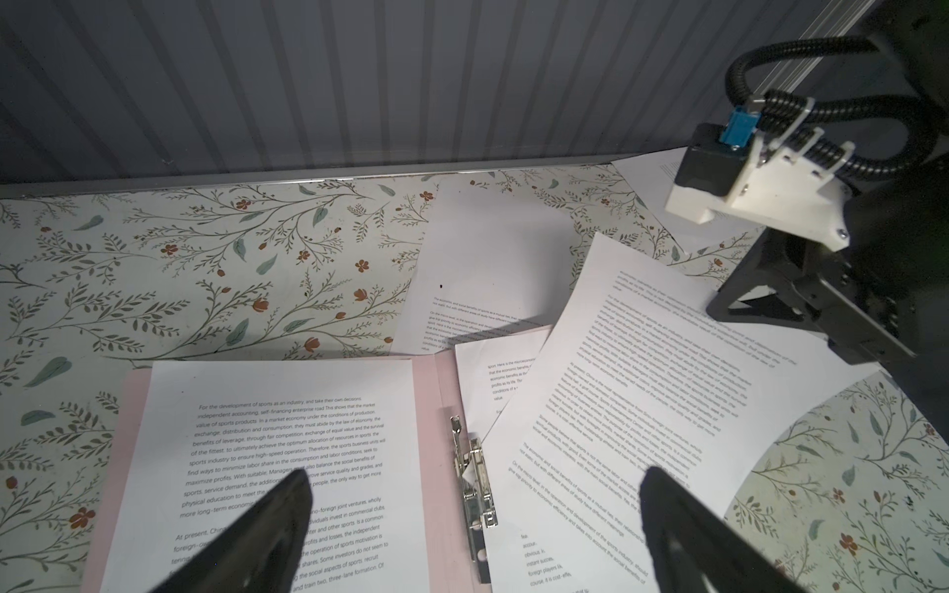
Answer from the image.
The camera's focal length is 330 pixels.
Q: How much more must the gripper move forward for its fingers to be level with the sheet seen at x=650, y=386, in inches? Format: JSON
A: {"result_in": 7.2}
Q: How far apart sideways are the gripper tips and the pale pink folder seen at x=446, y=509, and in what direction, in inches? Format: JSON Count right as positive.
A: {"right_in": -0.9}
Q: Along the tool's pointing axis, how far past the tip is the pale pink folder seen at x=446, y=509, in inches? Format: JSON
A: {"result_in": 5.1}
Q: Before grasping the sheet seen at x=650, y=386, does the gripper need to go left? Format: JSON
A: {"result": false}
